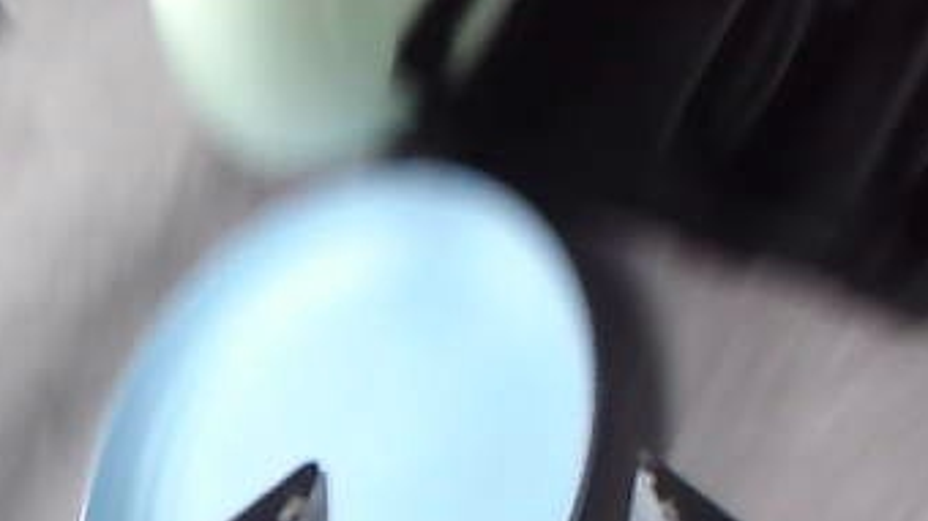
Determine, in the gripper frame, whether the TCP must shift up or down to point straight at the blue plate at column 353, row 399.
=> down
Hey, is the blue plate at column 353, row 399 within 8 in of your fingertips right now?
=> no
